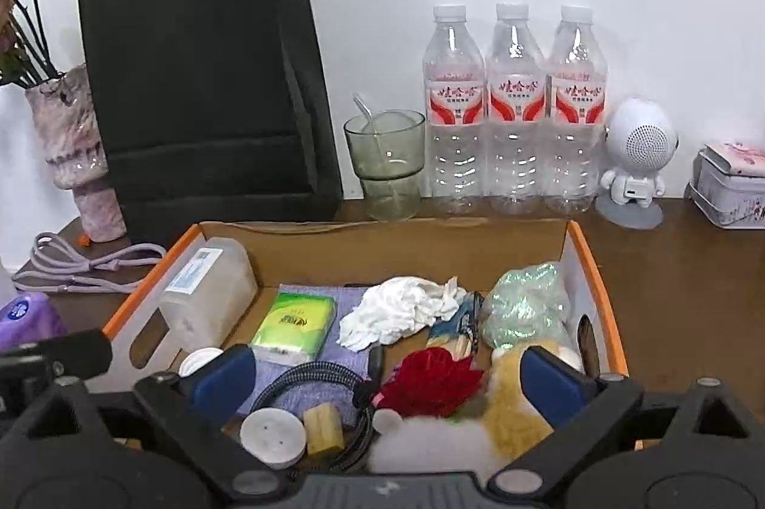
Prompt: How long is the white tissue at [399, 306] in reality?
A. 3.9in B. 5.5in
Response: A

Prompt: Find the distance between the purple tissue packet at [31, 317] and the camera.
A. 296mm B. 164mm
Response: A

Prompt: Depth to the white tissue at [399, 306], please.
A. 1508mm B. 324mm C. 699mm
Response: B

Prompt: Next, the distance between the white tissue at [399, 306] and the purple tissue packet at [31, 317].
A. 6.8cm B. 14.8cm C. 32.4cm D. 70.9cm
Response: C

